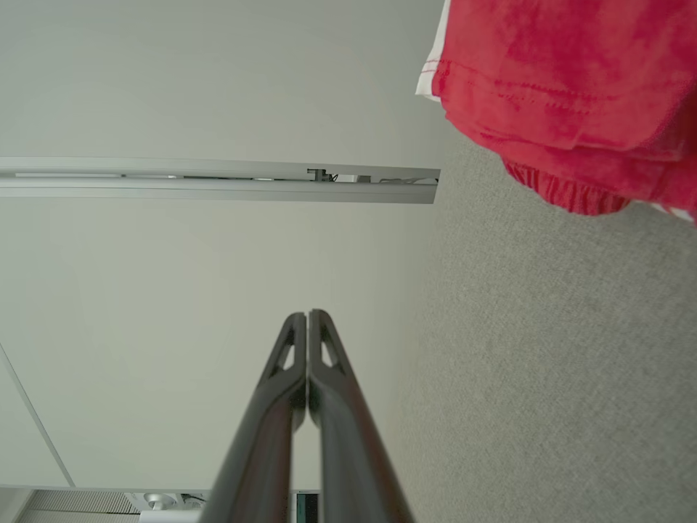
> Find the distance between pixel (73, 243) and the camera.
Approx. 691 millimeters
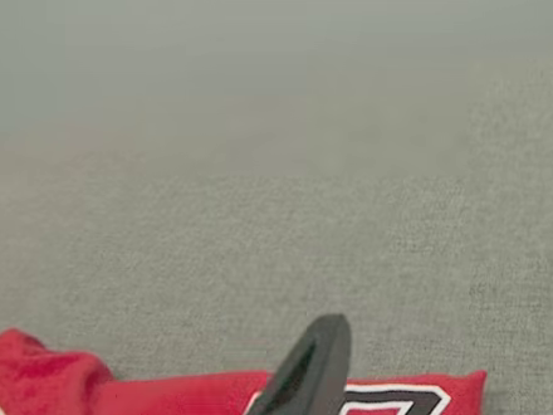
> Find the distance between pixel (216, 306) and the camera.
Approx. 309 millimeters
